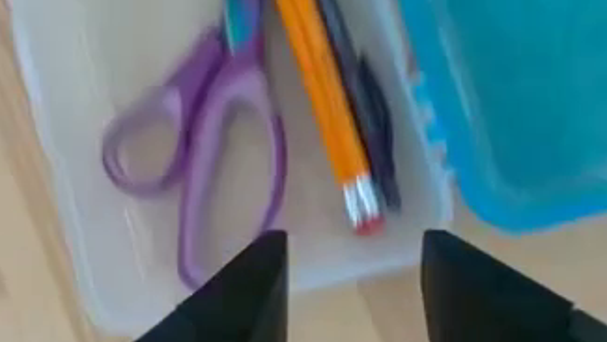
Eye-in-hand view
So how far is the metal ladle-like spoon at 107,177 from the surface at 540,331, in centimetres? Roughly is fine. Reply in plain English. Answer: I don't see a metal ladle-like spoon.
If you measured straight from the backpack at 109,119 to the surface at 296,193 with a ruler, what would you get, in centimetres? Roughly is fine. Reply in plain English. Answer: No backpack in view, so I can't say.
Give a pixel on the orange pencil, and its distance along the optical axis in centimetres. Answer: 303,25, 22 cm
